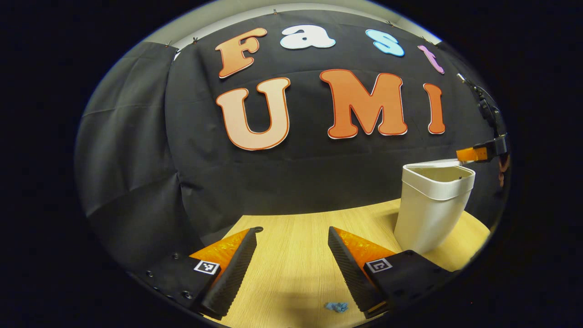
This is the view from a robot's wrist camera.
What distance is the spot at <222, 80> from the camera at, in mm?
256mm.
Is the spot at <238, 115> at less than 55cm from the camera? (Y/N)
Y
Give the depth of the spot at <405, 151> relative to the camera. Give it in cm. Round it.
About 26cm.
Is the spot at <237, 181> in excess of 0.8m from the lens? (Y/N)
N
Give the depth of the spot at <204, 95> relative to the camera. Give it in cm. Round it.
28cm.
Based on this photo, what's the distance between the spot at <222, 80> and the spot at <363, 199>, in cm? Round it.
The distance is about 48cm.
